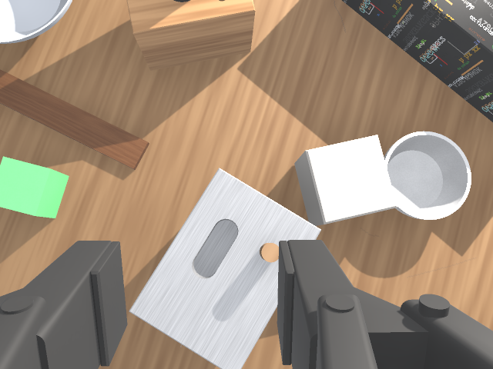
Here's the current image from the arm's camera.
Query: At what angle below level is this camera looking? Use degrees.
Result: 82
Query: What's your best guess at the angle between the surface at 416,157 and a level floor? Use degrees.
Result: 0
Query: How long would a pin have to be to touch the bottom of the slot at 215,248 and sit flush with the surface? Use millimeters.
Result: 11
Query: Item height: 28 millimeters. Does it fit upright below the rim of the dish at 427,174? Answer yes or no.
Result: no
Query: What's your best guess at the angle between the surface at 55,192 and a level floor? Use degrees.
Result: 90
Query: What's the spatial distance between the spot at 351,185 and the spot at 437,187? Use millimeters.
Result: 79
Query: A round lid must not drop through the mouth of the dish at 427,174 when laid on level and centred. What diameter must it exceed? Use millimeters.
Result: 50
